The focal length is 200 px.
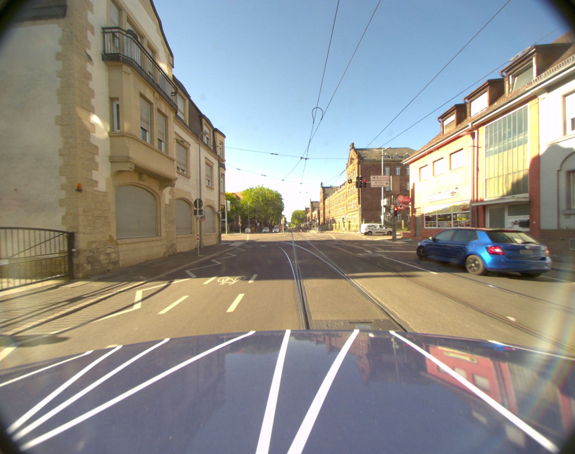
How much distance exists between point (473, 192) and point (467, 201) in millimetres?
756

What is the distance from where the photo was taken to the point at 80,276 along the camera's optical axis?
6.42 m

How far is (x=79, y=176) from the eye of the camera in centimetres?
644

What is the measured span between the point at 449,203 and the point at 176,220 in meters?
18.7

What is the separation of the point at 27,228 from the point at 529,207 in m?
20.0

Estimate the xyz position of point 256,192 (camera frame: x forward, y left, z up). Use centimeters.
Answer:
(7021, 1134, 1270)

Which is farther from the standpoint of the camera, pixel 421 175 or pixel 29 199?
pixel 421 175

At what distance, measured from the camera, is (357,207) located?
50294 millimetres

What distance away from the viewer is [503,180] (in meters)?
10.9

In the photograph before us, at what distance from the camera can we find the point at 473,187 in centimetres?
1254

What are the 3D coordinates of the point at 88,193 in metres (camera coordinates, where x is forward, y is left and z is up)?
(6.74, 6.67, 1.18)

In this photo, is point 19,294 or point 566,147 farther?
point 566,147

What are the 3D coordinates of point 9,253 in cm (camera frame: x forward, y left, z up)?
(632, 874, -74)

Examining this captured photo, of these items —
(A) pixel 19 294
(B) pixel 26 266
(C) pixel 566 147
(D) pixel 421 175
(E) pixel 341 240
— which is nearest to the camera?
(A) pixel 19 294

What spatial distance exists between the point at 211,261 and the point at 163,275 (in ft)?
9.54

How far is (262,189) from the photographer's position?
73.8 m

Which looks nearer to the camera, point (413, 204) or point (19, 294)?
point (19, 294)

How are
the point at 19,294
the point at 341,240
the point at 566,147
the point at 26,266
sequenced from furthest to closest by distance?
the point at 341,240 → the point at 566,147 → the point at 26,266 → the point at 19,294

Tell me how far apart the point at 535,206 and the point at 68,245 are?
61.0 feet

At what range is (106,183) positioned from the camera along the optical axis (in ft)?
24.3

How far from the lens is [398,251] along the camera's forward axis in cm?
1169

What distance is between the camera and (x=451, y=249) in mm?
6819

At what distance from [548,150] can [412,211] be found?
10251 mm
